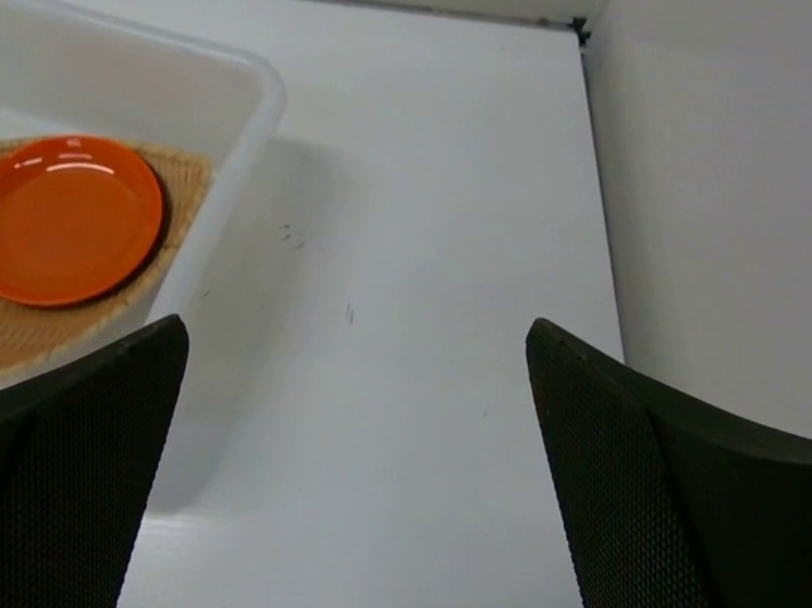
Would the tan plate at (x=3, y=338) remain out ahead of the end effector after it moves 0.18 meters forward?
no
can u tell if the tan plate at (x=3, y=338) is left or right of gripper
left
Would a move to the left bring the gripper in line with the orange plate at (x=60, y=218)?
yes
By how much should the gripper move forward to bring its tips level with the orange plate at (x=60, y=218)?
0.236 meters
